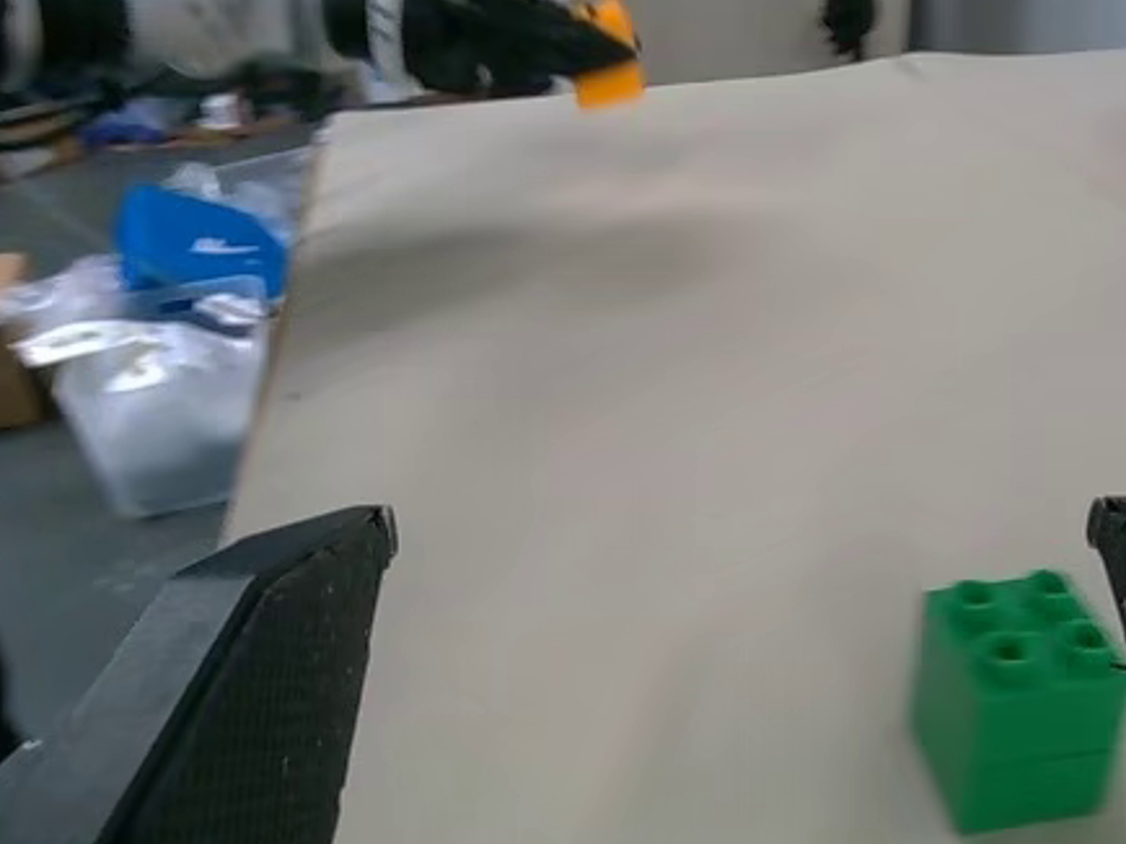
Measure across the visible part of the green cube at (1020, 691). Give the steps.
Actual size: about 4.7 cm
Edge pixels: (1003, 582), (1041, 822)
Apparent size = sqrt((1041 - 1003)^2 + (822 - 582)^2) = 243 px
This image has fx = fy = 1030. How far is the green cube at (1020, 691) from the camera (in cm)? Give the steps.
Distance from the camera = focal length * actual size / apparent size = 1030 * 4.7 / 243 = 19.9 cm
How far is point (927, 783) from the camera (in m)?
0.21
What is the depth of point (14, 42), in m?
0.36
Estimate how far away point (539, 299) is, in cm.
40.8
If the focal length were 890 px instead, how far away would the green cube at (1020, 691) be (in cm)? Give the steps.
Distance from the camera = focal length * actual size / apparent size = 890 * 4.7 / 243 = 17.2 cm
